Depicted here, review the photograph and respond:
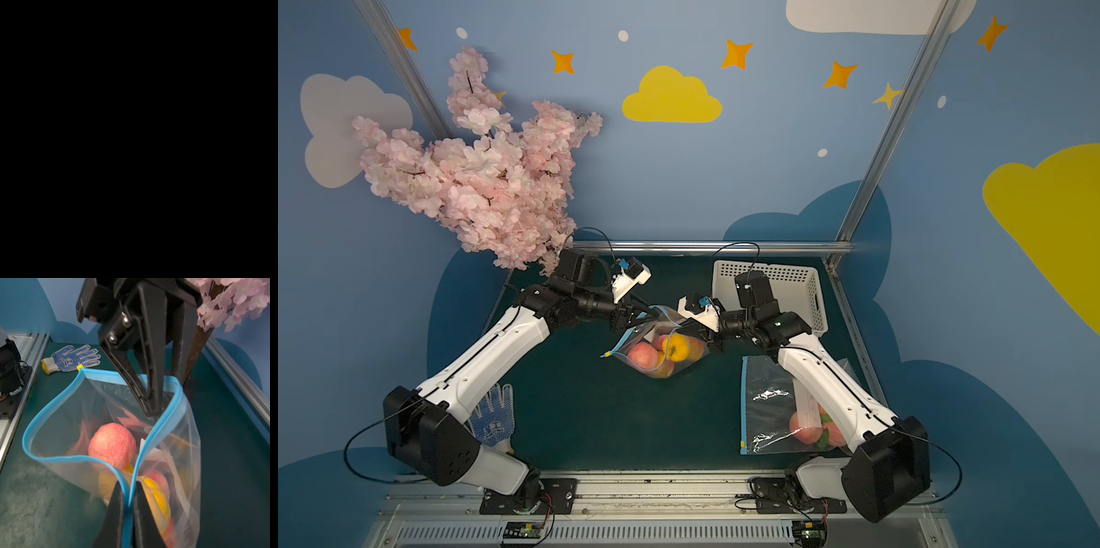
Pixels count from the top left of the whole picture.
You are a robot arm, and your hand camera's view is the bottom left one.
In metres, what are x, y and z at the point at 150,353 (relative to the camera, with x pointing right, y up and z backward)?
(0.012, 0.044, -0.121)

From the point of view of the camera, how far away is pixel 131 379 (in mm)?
146

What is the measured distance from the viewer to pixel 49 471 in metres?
0.339

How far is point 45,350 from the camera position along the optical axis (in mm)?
588

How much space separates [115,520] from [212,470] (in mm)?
423

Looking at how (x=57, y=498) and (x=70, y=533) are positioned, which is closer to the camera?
(x=70, y=533)

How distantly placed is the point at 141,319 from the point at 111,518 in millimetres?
126

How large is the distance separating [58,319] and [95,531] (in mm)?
709

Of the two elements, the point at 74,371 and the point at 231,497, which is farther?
the point at 74,371

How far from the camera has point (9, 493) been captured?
0.298m

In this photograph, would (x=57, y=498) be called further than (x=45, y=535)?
Yes

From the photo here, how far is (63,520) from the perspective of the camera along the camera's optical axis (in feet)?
0.965

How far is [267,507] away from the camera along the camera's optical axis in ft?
1.312

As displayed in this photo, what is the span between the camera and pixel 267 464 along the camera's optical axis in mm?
475

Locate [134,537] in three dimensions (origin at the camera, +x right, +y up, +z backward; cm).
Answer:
(-0.1, -4.7, -6.4)

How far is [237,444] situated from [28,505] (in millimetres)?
568

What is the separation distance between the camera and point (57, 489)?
32.0 centimetres
